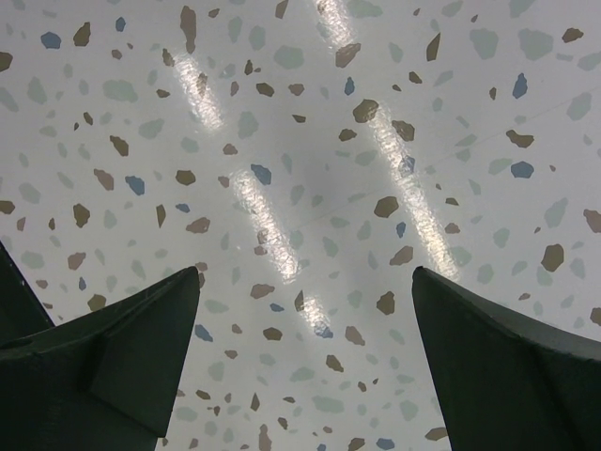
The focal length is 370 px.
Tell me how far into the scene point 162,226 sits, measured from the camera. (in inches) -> Depth: 11.7 in.
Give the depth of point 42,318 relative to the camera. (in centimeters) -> The depth is 32.7 cm.
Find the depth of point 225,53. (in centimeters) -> It's about 26.4 cm away.
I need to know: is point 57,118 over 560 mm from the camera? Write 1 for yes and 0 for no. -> 0
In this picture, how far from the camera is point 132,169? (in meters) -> It's roughly 0.290 m from the lens.
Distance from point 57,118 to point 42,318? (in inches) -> Roughly 6.9 in in a straight line.
